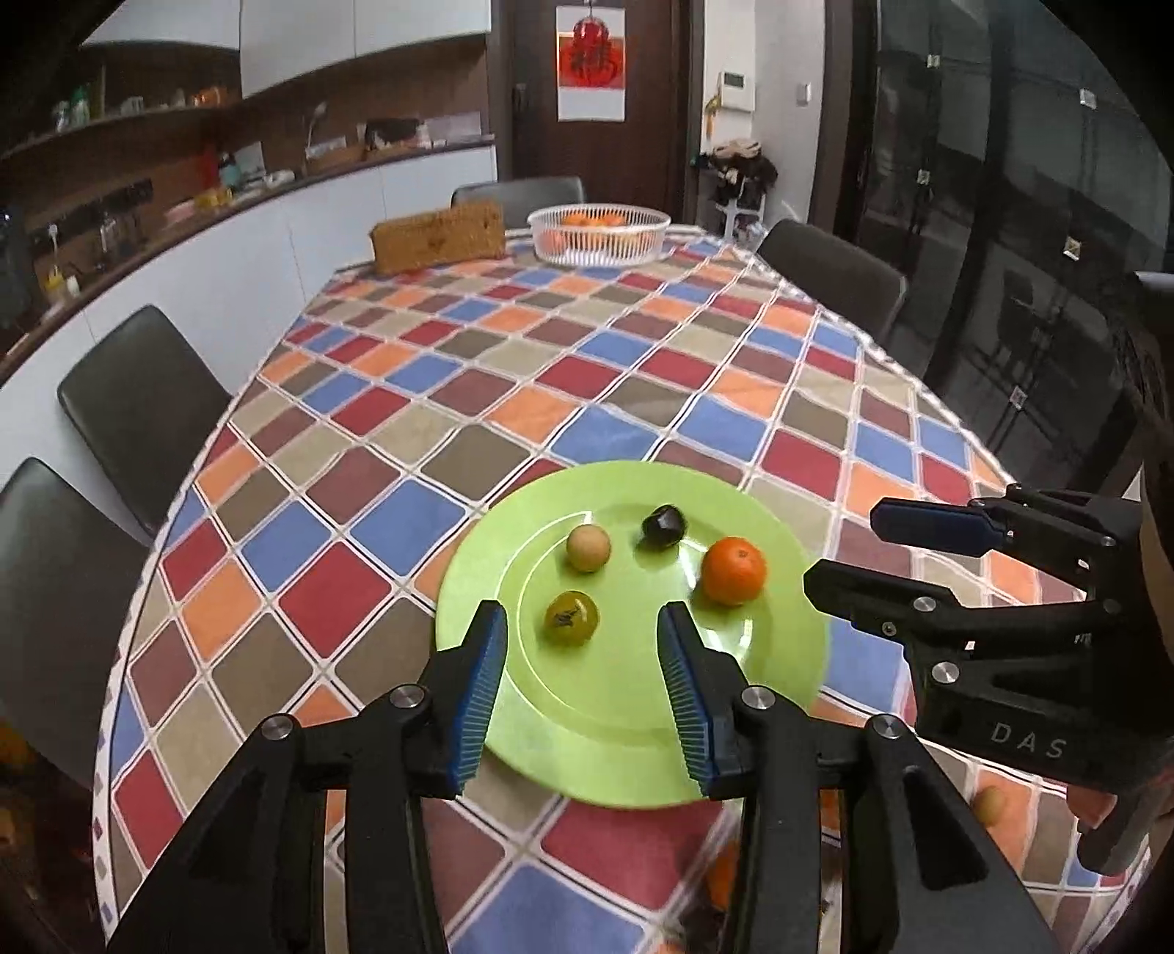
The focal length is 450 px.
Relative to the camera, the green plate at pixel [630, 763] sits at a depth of 18.2 centimeters.
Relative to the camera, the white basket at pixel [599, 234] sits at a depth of 68.7 centimeters.
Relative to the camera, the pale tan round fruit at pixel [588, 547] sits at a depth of 25.9 centimeters.
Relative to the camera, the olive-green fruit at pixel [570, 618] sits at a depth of 22.3 centimeters.
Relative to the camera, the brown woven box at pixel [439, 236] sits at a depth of 70.3 centimeters.
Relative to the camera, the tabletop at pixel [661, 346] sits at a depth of 48.4 centimeters.
